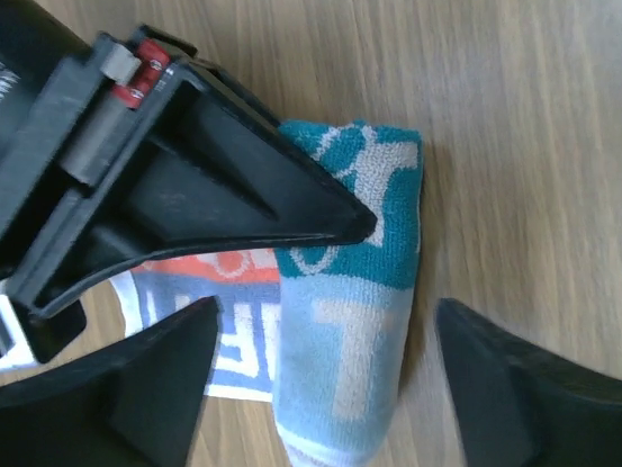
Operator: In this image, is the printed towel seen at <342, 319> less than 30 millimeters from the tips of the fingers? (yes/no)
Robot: yes
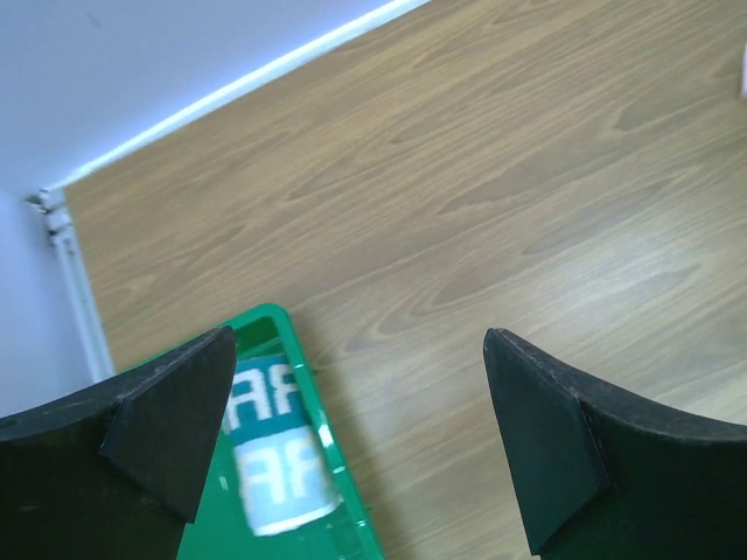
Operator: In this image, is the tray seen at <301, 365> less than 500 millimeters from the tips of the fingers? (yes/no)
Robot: yes
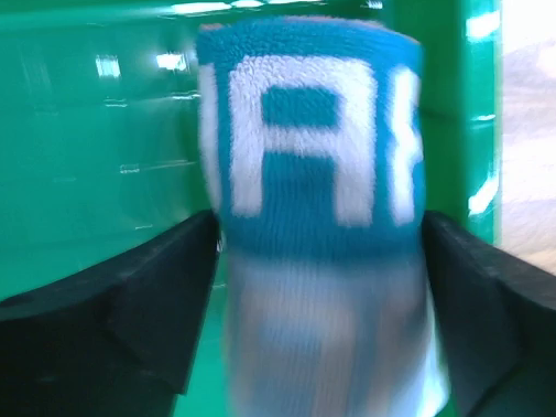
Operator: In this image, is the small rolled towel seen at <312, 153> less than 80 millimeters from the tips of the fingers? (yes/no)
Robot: yes
